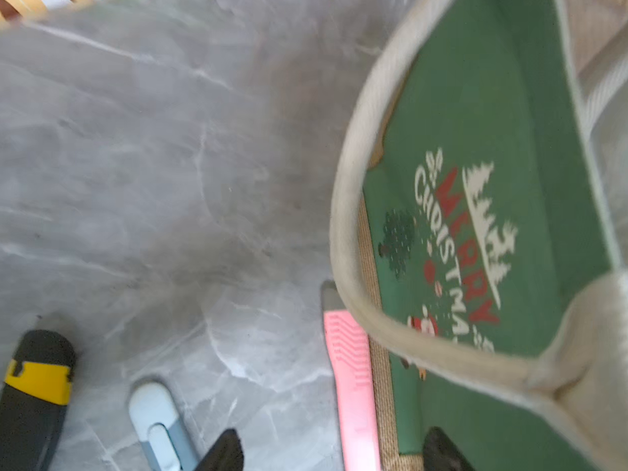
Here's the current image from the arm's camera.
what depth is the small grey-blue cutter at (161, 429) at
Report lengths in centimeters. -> Maybe 23.3 cm.
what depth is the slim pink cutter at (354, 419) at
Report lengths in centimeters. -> Maybe 24.8 cm.
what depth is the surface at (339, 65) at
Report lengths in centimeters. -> Maybe 38.1 cm.
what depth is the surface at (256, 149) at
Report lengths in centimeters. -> Maybe 33.5 cm.
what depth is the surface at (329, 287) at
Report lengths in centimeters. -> Maybe 29.3 cm.
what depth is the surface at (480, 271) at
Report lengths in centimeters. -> Maybe 15.7 cm.
